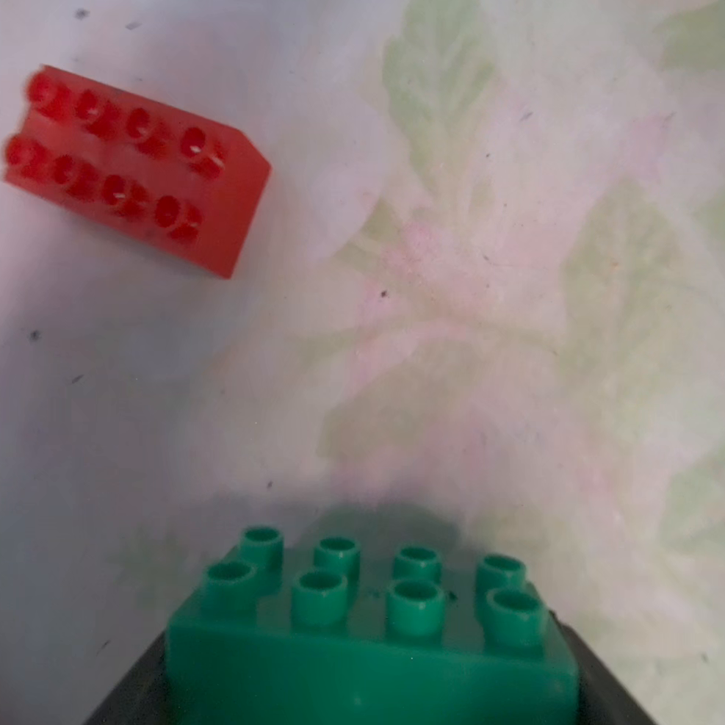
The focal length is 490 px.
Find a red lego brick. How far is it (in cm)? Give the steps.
Position in the image: (159, 172)
Opposite edges: (21, 124), (254, 212)
Apparent span = sqrt((254 - 21)^2 + (212 - 124)^2) = 249 px
Physical span ≈ 6.4 cm
Depth = focal length * physical span / apparent span = 490 * 6.4 / 249 = 12.6 cm
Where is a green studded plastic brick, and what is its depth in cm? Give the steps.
Position in the image: (341, 654)
Opposite edges: (167, 630), (577, 677)
Apparent span = sqrt((577 - 167)^2 + (677 - 630)^2) = 413 px
Physical span ≈ 6.2 cm
Depth = focal length * physical span / apparent span = 490 * 6.2 / 413 = 7.4 cm
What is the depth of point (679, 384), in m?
0.107
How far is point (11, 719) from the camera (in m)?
0.140
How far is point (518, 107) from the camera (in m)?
0.118
